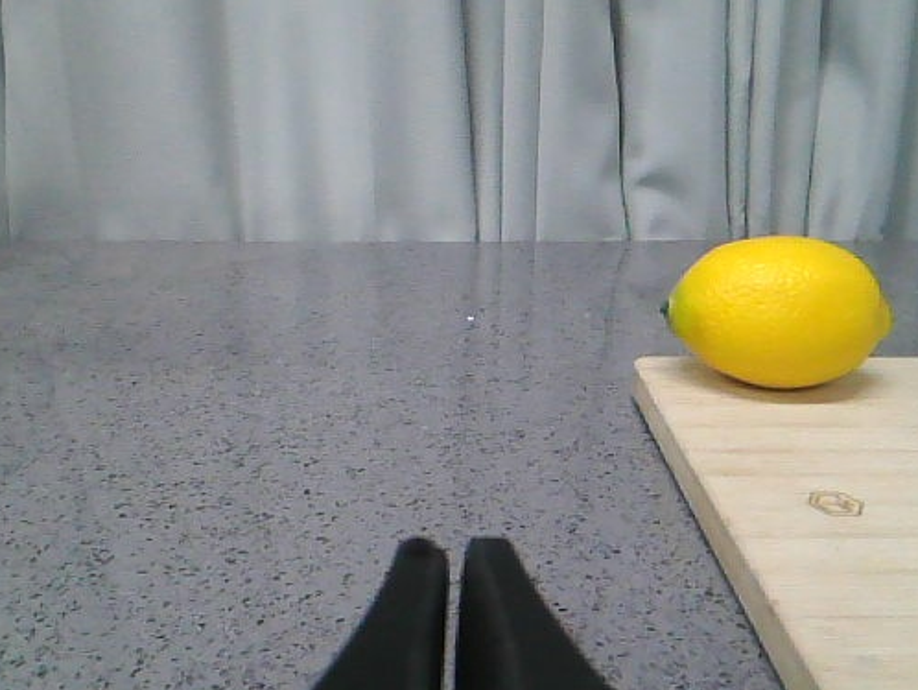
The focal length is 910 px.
From the tips of the fingers, how far is it to the board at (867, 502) in centimeters? Round it. Format: JSON
=> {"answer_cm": 23}
How far off is the lemon from the hand's fingertips in centimeters? Round it. Format: JSON
=> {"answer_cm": 28}
